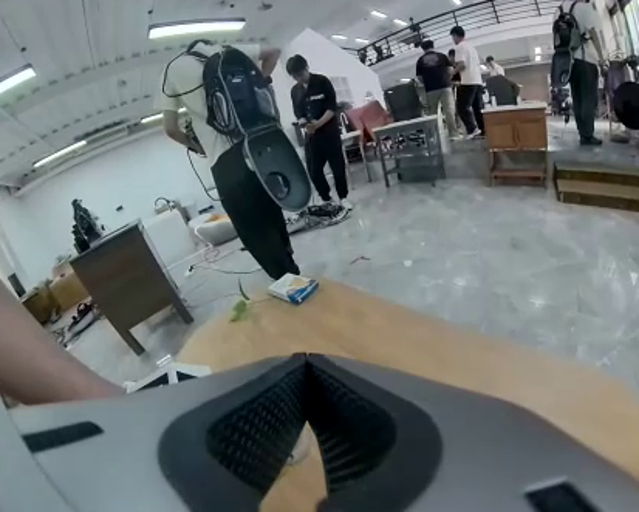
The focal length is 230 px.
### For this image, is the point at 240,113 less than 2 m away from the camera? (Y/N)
Y

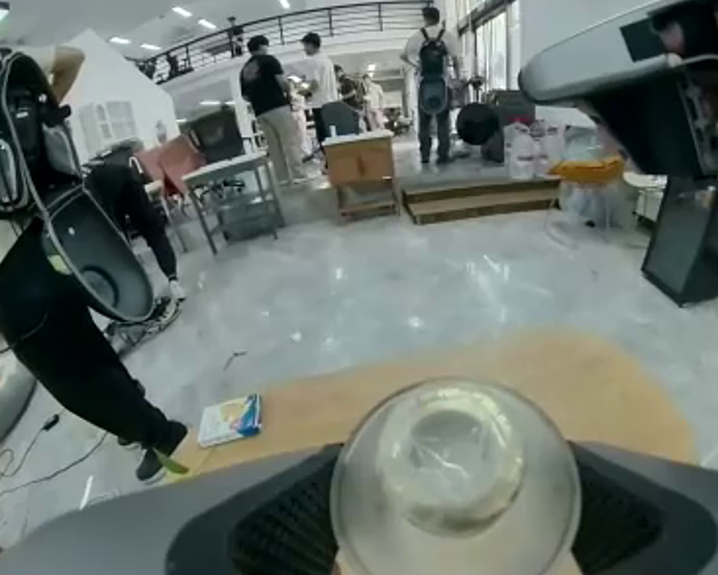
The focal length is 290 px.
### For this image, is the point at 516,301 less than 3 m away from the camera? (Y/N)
Y

